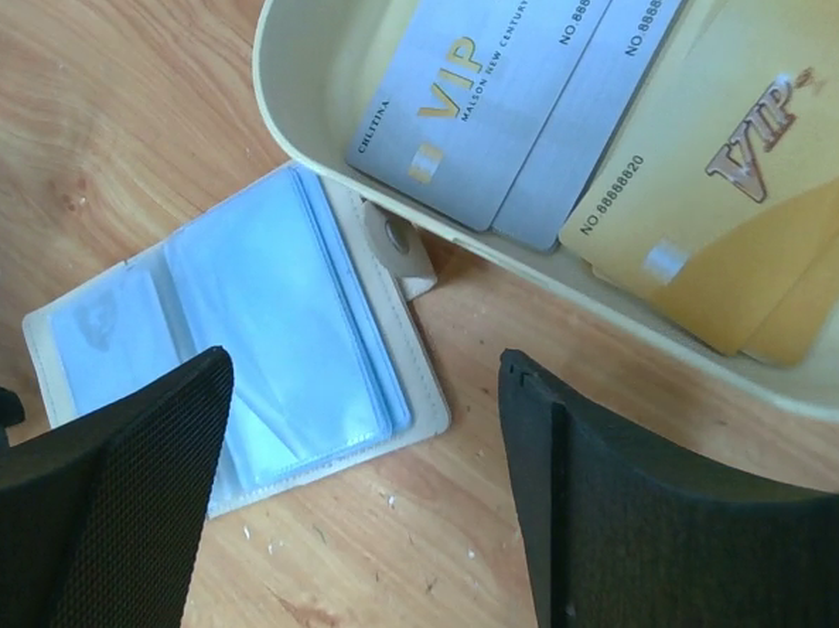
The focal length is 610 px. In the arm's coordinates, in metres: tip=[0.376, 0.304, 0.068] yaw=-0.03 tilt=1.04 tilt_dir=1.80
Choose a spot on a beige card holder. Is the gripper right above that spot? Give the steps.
Beige card holder: pixel (371, 239)
Where the gripper would land: (431, 363)
Offset right in the image ≈ -0.007 m
Offset up in the image ≈ 0.035 m
Image right, in the arm's axes = (cos(yaw), sin(yaw)) = (cos(-0.03), sin(-0.03)) = (1.000, -0.030)
Image up, in the arm's axes = (-sin(yaw), cos(yaw)) = (0.030, 1.000)
Move = offset right × image right + offset up × image up = -0.007 × (1.000, -0.030) + 0.035 × (0.030, 1.000) = (-0.006, 0.035) m
Goal = tip + move = (0.376, 0.304) + (-0.006, 0.035) = (0.370, 0.339) m
Length of the move = √((-0.006)² + 0.035²) = 0.036 m
Lined up (within 0.02 m)? 0.036 ≥ 0.02, so no
